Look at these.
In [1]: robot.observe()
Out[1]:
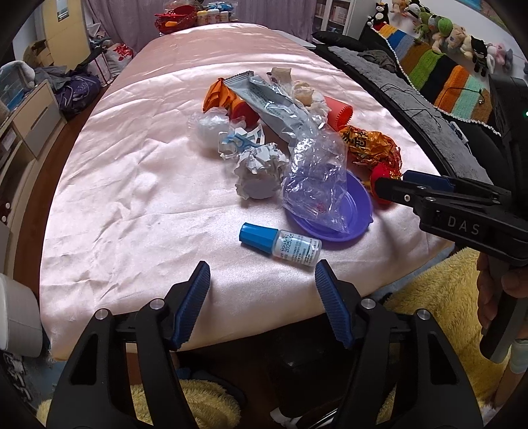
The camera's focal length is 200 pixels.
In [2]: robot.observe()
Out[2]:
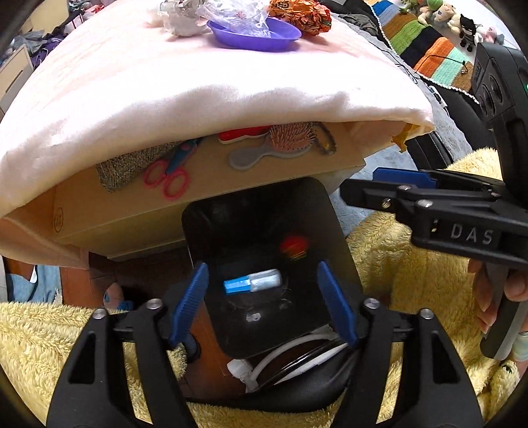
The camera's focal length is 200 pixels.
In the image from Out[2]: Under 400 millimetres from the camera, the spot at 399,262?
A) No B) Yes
B) Yes

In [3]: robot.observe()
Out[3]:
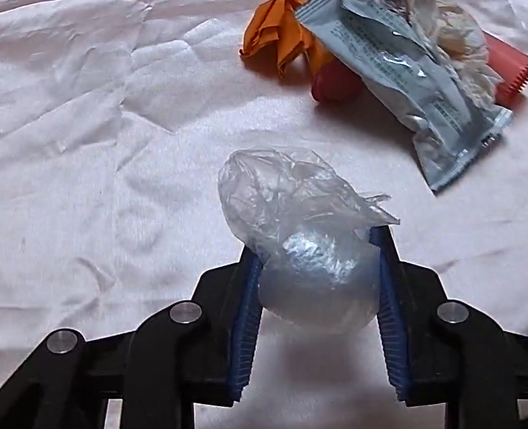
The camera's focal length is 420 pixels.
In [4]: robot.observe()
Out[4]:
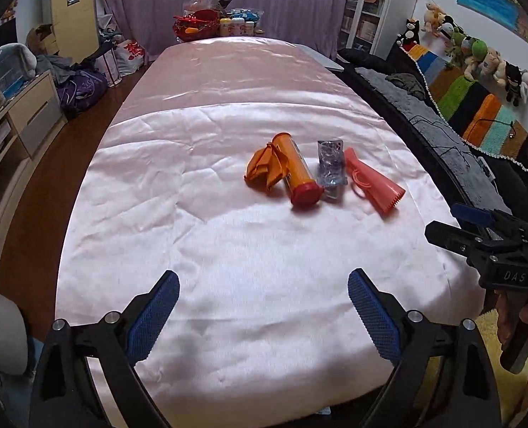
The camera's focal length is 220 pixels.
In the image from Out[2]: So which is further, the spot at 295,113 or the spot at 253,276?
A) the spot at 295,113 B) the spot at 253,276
B) the spot at 253,276

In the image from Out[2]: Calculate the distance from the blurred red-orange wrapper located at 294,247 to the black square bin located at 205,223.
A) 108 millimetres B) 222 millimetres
A) 108 millimetres

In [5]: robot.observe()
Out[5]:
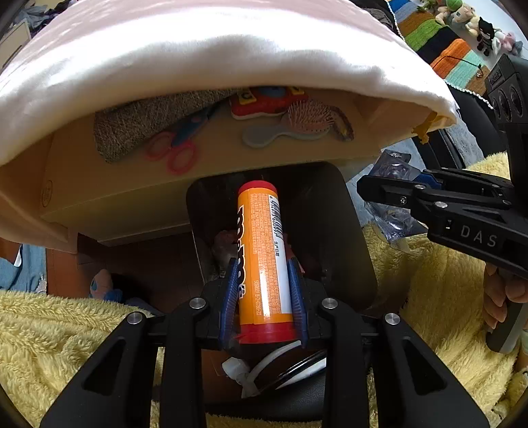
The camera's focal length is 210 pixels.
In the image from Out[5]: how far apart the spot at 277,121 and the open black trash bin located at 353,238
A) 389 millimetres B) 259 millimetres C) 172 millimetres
C) 172 millimetres

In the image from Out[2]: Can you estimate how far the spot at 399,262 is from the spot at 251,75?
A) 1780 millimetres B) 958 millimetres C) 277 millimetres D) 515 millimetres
C) 277 millimetres

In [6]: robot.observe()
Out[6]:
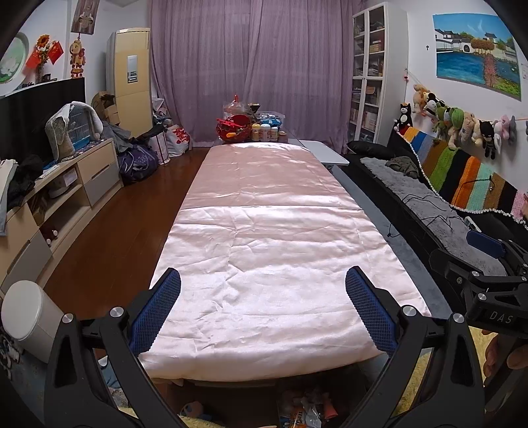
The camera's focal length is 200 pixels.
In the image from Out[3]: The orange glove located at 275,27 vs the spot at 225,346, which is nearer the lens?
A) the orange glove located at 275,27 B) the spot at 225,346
B) the spot at 225,346

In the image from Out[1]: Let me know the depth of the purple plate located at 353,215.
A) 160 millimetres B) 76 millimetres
A) 160 millimetres

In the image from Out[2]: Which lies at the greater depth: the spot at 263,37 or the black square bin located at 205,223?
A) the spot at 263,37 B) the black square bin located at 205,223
B) the black square bin located at 205,223

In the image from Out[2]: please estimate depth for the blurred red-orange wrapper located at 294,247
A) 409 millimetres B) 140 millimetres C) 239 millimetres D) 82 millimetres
C) 239 millimetres

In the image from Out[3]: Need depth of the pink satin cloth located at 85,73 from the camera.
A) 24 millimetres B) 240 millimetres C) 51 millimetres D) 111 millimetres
B) 240 millimetres

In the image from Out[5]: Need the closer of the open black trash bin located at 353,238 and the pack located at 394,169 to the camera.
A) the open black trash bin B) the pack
B) the pack

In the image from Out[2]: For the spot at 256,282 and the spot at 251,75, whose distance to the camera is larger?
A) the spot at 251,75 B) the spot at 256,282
B) the spot at 256,282

